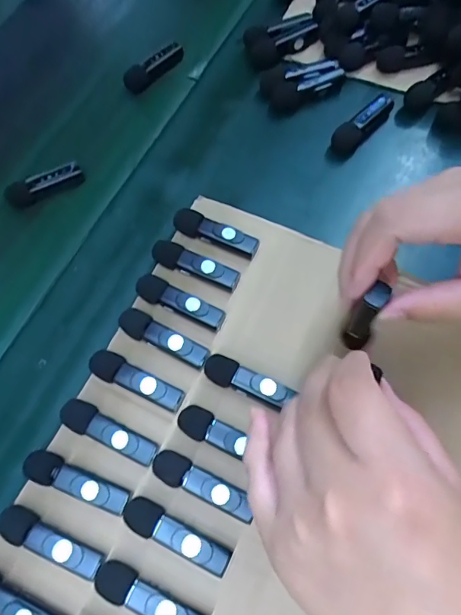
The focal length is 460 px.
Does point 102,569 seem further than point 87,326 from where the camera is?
No

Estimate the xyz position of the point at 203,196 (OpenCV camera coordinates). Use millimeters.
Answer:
(-21, -88, 367)

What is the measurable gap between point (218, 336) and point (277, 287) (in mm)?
56

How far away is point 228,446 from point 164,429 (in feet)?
0.151

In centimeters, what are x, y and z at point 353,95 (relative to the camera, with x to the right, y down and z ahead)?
(10.6, -18.3, 40.1)

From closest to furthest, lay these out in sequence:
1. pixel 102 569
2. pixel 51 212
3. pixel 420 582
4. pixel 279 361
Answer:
pixel 420 582 → pixel 102 569 → pixel 279 361 → pixel 51 212

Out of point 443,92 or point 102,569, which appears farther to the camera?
point 443,92

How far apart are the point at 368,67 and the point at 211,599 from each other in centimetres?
42.3

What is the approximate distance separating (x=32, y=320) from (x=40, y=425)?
73 millimetres

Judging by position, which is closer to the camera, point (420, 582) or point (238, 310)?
point (420, 582)

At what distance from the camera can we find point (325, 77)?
0.389 metres

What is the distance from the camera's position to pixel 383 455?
15.9 cm

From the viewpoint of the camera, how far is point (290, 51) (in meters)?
0.419

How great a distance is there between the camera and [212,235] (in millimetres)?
335

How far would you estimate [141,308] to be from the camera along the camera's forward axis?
324 mm

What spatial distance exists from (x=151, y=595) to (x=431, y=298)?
21.5 centimetres

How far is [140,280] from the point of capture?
1.066 feet

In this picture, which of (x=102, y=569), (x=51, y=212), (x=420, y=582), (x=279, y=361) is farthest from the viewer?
(x=51, y=212)

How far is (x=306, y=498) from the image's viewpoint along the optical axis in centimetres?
17.3

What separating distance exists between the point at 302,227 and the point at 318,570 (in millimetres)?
243

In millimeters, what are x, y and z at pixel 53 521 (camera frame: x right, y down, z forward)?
(-105, 127, 276)

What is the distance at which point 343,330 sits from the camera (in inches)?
10.85

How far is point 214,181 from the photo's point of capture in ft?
1.216
